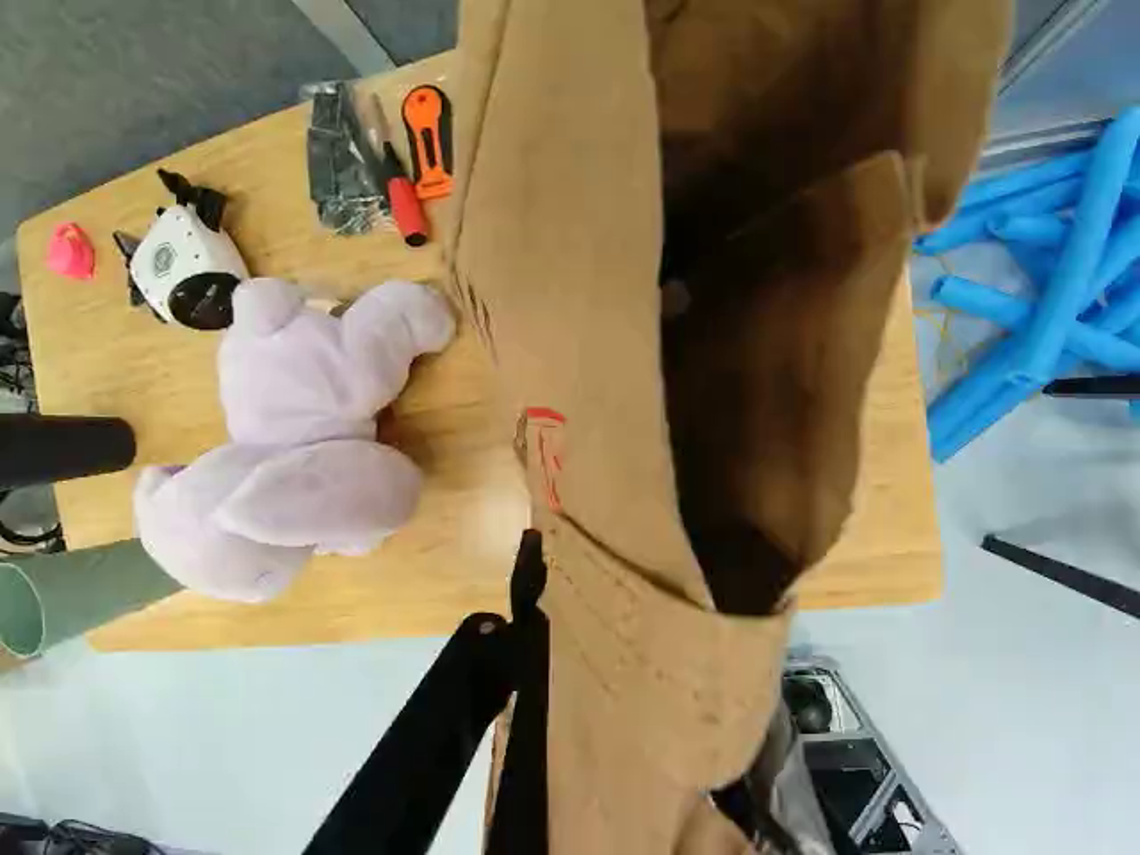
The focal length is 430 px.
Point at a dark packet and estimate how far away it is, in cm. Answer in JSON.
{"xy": [342, 161], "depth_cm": 43.2}
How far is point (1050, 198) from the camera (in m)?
0.840
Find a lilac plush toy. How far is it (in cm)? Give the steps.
Position in the image: (305, 430)
Edges: (254, 600), (316, 307)
Size in the image = sqrt((316 - 254)^2 + (600 - 307)^2) = 299 px
Actual size ≈ 24.5 cm
Depth = focal length * actual size / size in the image = 430 * 24.5 / 299 = 35.2 cm
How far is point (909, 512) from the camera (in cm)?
38.3
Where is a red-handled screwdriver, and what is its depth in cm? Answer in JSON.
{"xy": [405, 200], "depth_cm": 41.7}
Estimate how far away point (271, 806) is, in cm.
142.9
